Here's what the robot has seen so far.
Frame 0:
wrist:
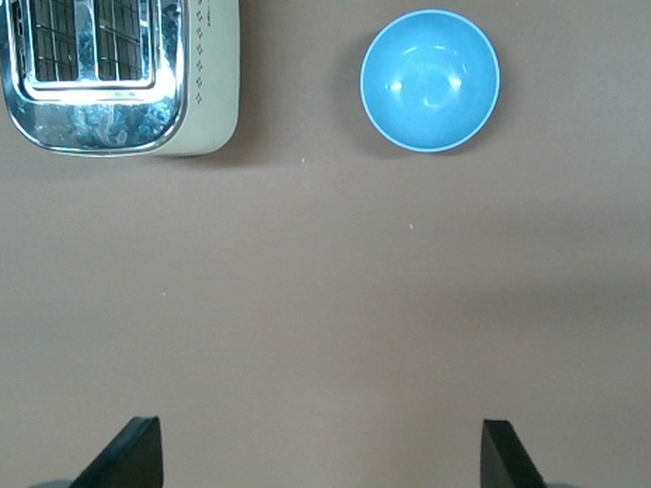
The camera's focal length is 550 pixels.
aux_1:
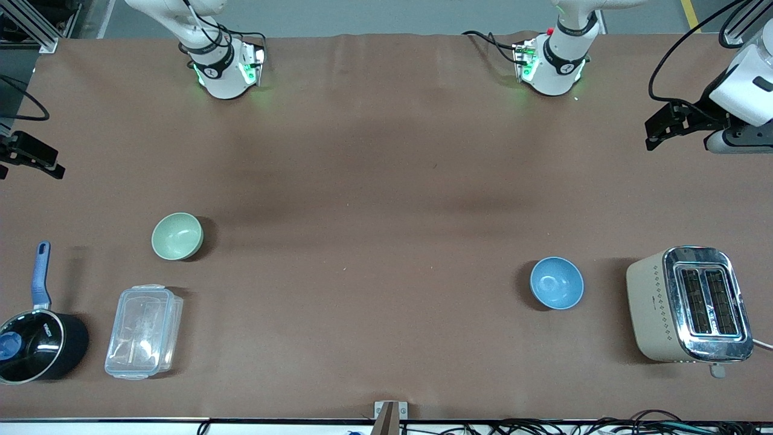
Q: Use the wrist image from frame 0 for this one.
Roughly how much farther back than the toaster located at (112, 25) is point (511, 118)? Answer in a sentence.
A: It's 122 millimetres farther away.
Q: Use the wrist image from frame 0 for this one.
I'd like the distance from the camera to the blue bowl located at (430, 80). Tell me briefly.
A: Maybe 559 millimetres.
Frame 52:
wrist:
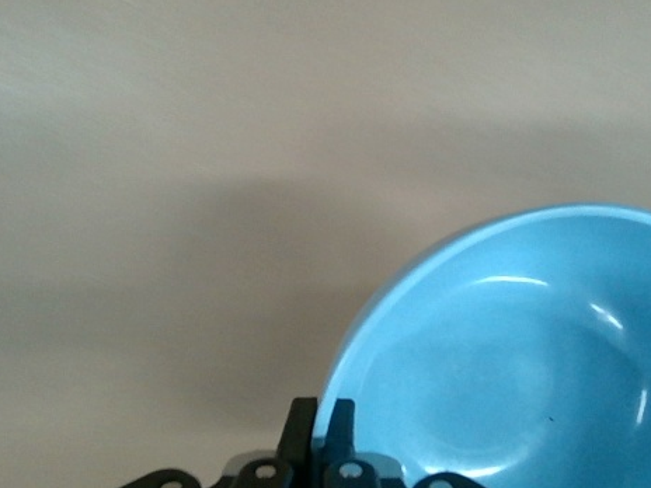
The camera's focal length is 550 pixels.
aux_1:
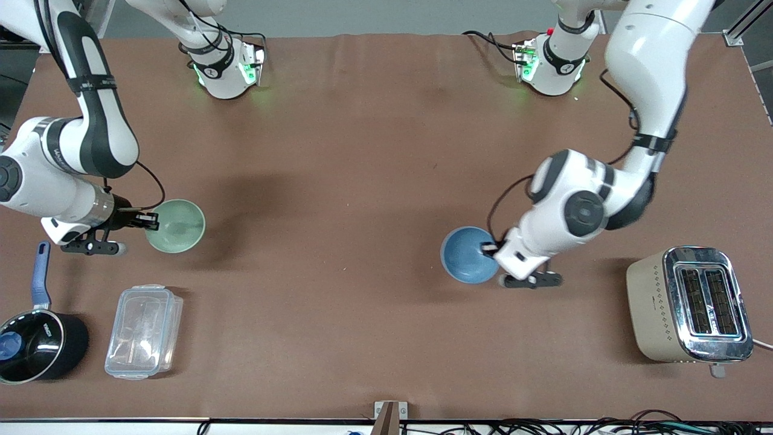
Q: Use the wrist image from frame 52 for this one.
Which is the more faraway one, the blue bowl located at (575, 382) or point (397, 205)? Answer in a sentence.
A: I think point (397, 205).
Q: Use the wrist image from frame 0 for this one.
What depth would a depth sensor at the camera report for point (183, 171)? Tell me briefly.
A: Somewhere near 620 millimetres.
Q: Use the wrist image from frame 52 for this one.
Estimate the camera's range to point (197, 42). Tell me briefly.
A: Looks like 259 millimetres.
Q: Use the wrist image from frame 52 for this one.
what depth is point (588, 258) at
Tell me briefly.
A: 165 millimetres or so.
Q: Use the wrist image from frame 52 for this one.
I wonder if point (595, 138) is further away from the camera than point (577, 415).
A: yes
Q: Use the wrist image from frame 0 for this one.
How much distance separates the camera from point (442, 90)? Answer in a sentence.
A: It's about 558 millimetres away.
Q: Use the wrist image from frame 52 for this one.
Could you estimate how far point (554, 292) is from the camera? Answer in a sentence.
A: The camera is 175 millimetres from point (554, 292).
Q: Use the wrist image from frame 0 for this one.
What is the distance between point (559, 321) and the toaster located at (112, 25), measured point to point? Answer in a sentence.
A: I get 531 millimetres.
